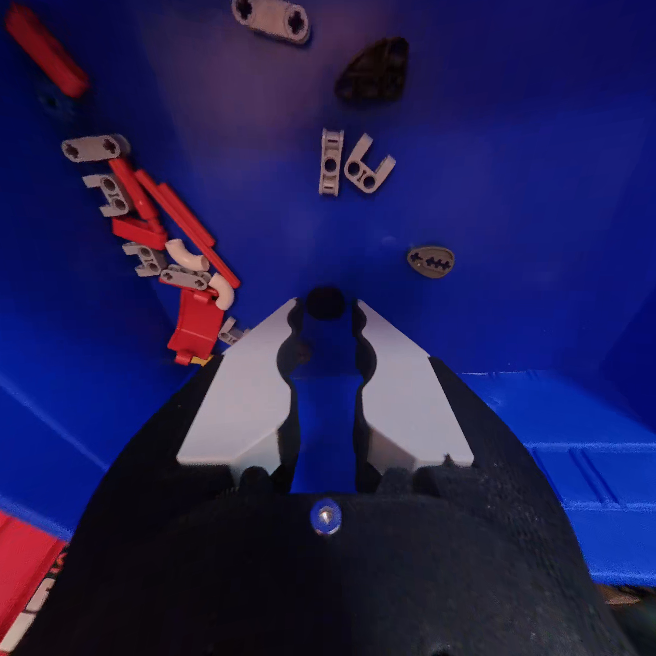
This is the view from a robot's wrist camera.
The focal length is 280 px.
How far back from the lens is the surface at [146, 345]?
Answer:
About 0.152 meters.
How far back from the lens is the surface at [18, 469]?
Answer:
About 0.098 meters.
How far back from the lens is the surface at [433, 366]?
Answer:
About 0.091 meters.
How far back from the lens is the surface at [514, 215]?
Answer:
About 0.123 meters.
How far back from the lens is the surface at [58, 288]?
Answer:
About 0.111 meters.
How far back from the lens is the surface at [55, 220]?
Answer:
About 0.109 meters.
